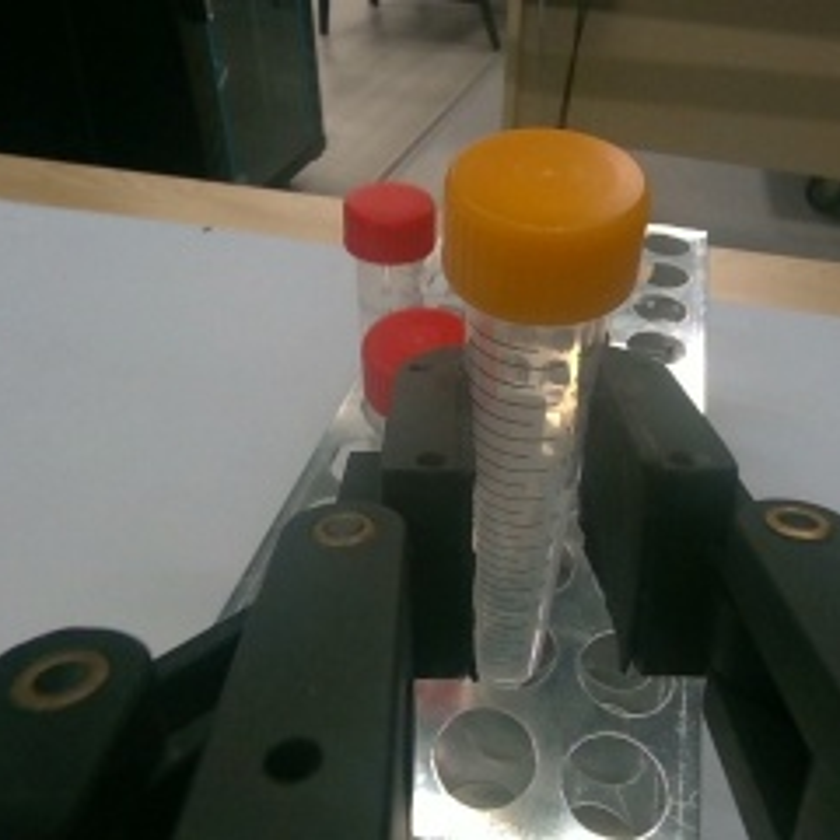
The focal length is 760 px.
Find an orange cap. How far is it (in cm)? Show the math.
Position in the image: (547, 187)
Opposite edges: (446, 227), (645, 227)
Size in the image = 645 − 446 = 199 px
Real size ≈ 1.8 cm
Distance from the camera = focal length × real size / size in the image = 760 × 1.8 / 199 = 6.9 cm
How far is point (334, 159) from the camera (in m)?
2.22
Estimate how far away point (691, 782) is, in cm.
13.8
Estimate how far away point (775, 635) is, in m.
0.06
